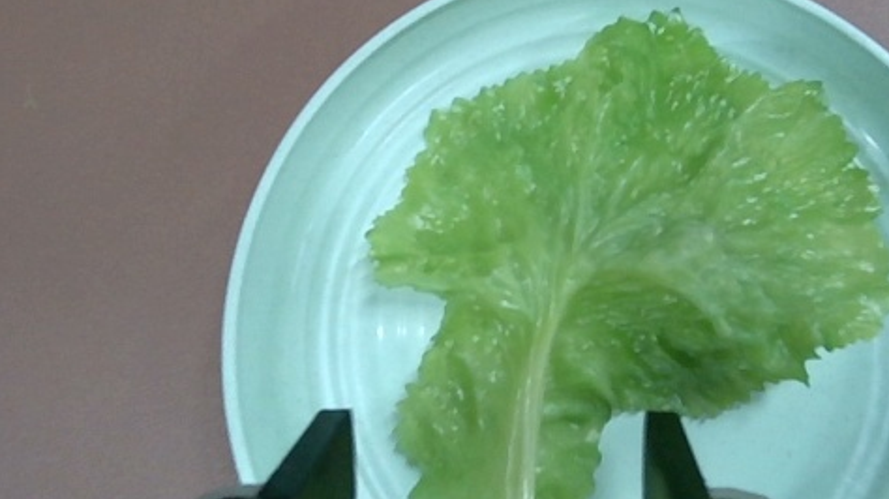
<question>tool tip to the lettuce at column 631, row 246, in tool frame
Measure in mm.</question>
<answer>32 mm right, then 48 mm up, then 22 mm forward.</answer>
